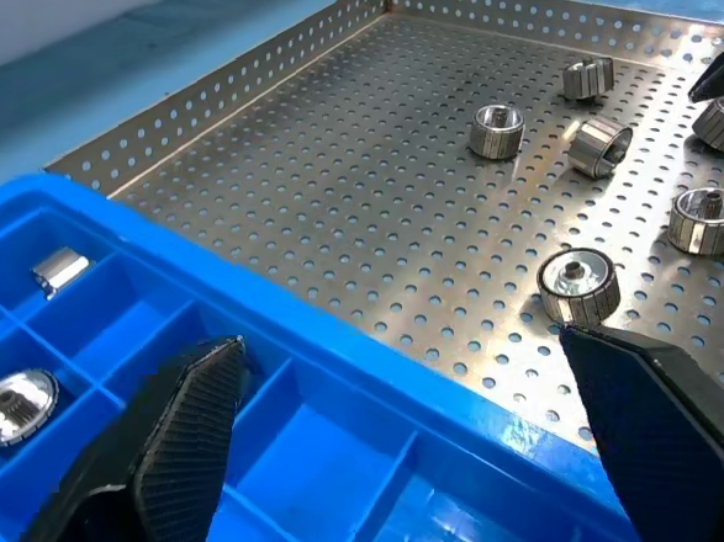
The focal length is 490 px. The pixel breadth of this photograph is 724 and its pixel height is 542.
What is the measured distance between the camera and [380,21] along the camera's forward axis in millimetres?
544

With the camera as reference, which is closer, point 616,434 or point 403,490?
point 616,434

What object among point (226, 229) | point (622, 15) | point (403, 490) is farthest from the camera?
point (622, 15)

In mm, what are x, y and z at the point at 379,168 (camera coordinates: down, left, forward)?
(-76, -13, 361)

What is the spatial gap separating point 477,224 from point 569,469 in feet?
0.636

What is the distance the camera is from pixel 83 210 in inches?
9.00

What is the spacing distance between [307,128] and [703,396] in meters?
0.371

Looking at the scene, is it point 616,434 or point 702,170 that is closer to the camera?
point 616,434

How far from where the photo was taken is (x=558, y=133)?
381 millimetres

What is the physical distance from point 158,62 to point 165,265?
32.3cm

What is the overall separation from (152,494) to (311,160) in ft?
1.081

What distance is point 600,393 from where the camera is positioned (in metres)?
0.090

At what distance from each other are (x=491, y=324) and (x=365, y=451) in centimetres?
9.8

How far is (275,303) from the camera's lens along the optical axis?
0.623 feet

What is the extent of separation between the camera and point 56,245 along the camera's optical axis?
0.845ft

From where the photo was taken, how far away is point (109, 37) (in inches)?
18.62

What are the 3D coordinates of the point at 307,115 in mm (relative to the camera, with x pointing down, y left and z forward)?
(-134, 46, 417)

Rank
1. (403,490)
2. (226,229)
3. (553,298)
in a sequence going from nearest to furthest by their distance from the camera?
(403,490)
(553,298)
(226,229)

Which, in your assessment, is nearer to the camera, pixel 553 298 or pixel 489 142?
pixel 553 298

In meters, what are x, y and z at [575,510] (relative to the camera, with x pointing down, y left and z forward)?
(0.073, -0.065, 0.145)

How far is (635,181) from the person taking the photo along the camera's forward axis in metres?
0.338

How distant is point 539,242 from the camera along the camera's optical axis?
300mm

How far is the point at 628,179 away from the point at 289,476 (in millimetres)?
298
